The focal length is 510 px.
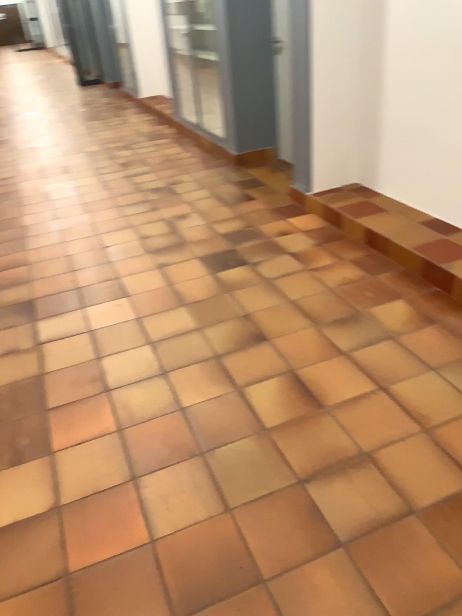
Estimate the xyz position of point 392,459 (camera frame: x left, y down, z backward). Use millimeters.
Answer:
(-540, 527, -1707)

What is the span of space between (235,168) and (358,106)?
4.83ft

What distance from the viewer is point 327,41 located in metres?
3.23

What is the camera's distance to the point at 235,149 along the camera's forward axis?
482 centimetres

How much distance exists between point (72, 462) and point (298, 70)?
2.90 m

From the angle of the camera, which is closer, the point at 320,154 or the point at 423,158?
the point at 423,158

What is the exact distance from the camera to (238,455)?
1791 millimetres

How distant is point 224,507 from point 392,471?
0.56 meters

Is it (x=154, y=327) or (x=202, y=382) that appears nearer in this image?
(x=202, y=382)

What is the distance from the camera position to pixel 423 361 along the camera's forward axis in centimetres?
212

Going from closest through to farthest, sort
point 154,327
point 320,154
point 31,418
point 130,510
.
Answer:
point 130,510 → point 31,418 → point 154,327 → point 320,154

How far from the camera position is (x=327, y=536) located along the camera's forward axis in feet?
4.88

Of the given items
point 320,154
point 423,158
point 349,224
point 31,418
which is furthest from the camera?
point 320,154

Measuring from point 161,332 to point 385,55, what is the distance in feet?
7.30

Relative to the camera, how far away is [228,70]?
4430mm

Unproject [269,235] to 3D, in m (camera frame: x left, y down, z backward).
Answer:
(-0.26, -0.43, -3.37)

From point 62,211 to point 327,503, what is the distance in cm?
335

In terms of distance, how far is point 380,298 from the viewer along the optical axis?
102 inches

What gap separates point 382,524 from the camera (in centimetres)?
150

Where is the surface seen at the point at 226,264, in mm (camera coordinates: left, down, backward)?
(22, -219, -3068)

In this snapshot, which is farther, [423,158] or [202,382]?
[423,158]

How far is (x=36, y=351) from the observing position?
2.45m

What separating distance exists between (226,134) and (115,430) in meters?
3.50
